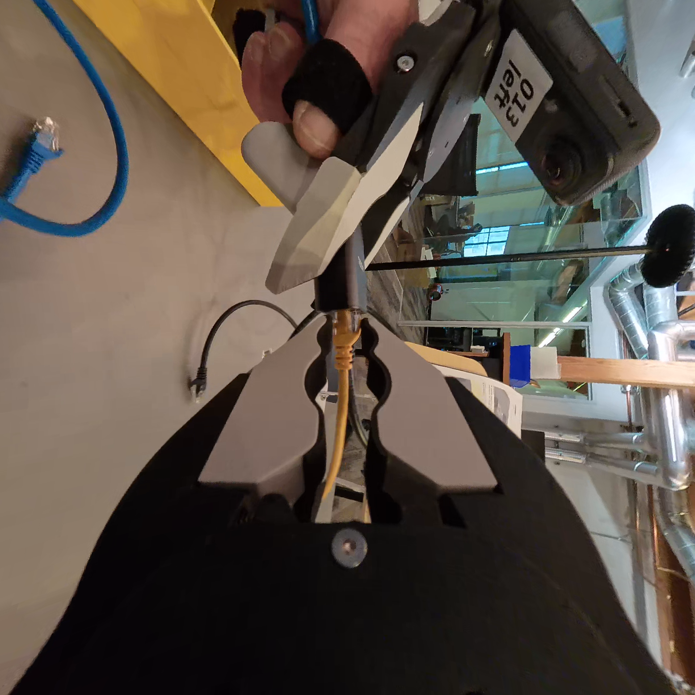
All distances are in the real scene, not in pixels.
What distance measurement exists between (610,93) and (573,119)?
13 mm

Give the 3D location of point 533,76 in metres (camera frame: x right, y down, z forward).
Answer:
(0.082, -0.119, 0.128)

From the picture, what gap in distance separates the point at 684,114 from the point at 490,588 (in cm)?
449.8

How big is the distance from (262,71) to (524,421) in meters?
4.75

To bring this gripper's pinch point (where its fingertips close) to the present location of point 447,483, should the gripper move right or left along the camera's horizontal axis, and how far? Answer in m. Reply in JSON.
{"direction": "right", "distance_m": 0.022}

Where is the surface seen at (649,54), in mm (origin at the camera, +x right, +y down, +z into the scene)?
(2989, -2899, 2882)

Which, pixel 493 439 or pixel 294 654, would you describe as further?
pixel 493 439

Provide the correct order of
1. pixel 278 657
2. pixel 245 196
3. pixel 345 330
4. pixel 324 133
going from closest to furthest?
pixel 278 657 → pixel 324 133 → pixel 345 330 → pixel 245 196

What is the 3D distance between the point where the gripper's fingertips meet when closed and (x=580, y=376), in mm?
2946

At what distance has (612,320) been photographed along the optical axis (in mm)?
3507

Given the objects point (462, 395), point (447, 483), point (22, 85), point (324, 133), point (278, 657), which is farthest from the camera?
point (22, 85)

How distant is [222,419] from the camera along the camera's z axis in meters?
0.08

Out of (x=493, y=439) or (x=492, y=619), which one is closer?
(x=492, y=619)

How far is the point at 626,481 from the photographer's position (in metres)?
3.51

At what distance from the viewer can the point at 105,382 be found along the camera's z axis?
241 mm

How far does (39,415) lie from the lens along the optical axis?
0.668ft

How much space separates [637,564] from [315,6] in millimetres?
5091

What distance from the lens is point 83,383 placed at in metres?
0.23

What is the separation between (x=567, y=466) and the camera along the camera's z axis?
378.6 cm

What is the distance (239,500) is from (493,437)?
0.06 meters

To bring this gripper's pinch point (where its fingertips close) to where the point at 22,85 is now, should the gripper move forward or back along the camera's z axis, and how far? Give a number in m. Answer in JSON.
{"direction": "forward", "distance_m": 0.037}

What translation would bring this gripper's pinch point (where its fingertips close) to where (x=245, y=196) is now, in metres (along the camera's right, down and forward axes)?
(-0.134, -0.184, 0.229)

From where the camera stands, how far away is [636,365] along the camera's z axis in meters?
2.28

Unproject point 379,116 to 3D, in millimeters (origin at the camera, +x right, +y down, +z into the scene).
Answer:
(11, -81, 102)

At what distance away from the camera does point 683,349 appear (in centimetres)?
256.2

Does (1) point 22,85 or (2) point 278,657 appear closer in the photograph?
(2) point 278,657

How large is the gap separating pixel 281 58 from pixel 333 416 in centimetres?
61.6
